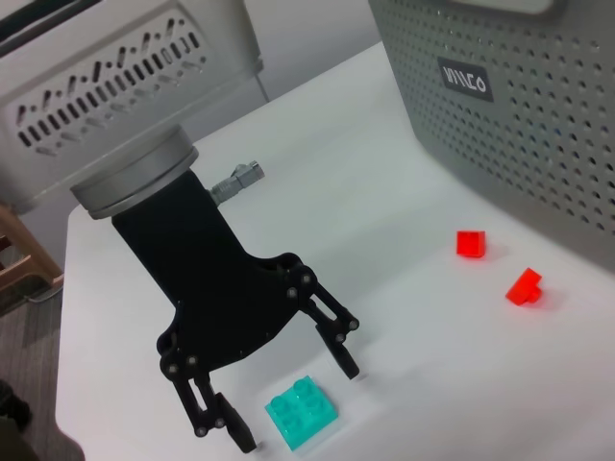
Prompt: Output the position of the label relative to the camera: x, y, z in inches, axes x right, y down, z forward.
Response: (3.5, -3.7, 13.7)

